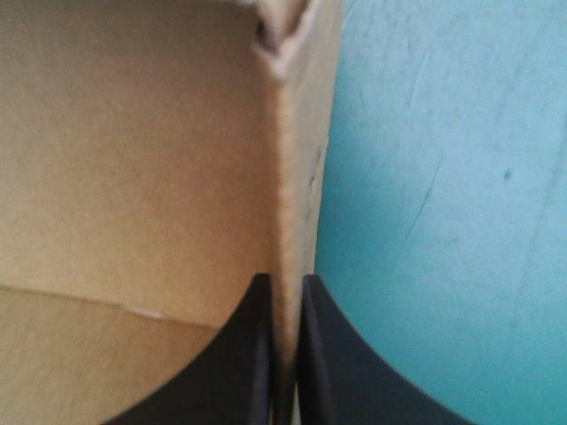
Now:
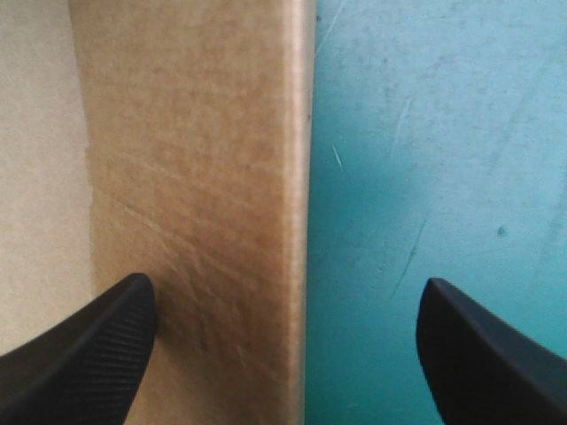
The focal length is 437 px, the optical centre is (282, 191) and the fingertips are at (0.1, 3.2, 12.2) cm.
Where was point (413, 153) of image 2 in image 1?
[431, 101]
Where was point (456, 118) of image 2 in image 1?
[469, 68]
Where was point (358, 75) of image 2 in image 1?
[386, 29]
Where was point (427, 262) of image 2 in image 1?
[440, 204]
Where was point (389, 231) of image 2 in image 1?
[407, 174]
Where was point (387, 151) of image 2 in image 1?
[408, 99]
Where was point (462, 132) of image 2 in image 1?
[474, 82]
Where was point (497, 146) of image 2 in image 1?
[503, 96]
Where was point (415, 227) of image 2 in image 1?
[431, 171]
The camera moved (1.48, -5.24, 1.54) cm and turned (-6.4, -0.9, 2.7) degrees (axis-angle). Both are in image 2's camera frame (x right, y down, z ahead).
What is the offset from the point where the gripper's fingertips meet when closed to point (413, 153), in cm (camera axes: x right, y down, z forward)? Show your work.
Same point in image 1: (431, 101)
Lens distortion: small
Without the rotation = (431, 101) rotated by (6.4, 0.9, -2.7) degrees = (438, 41)
Disparity in y = 41 − 153 = -112 px
Pixels from centre = 41 − 191 = -150 px
Depth = (focal length × move down − pixels from centre × move ahead) ÷ disparity = (437 × (-5.24) − (-150) × 1.54) ÷ (-112) = (-2289.88 − (-231)) ÷ (-112) = -2058.88 ÷ (-112) = 18.4 cm
Right of the camera = (x − centre x) × depth ÷ focal length = (413 − 282) × 18.4 ÷ 437 = 5.5 cm
Down from the camera = (y − centre y) × depth ÷ focal length = (153 − 191) × 18.4 ÷ 437 = -1.6 cm
Offset = (right, down, depth) − fingertips = (5.5, -1.6, 18.4) − (0.1, 3.2, 12.2) = (5.4, -4.8, 6.2) cm
Is that point where the fingertips would close? no
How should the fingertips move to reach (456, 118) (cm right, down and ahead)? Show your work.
Same point in image 1: (469, 68)
Lens distortion: small
Without the rotation = (469, 68) rotated by (6.4, 0.9, -2.7) degrees = (477, 3)
Disparity in y = 3 − 118 = -115 px
Pixels from centre = 3 − 191 = -188 px
Depth = (focal length × move down − pixels from centre × move ahead) ÷ disparity = (437 × (-5.24) − (-188) × 1.54) ÷ (-115) = (-2289.88 − (-289.52)) ÷ (-115) = -2000.36 ÷ (-115) = 17.4 cm
Right of the camera = (x − centre x) × depth ÷ focal length = (456 − 282) × 17.4 ÷ 437 = 6.9 cm
Down from the camera = (y − centre y) × depth ÷ focal length = (118 − 191) × 17.4 ÷ 437 = -2.9 cm
Offset = (right, down, depth) − fingertips = (6.9, -2.9, 17.4) − (0.1, 3.2, 12.2) = (6.8, -6.1, 5.2) cm
Is that point where the fingertips would close? no
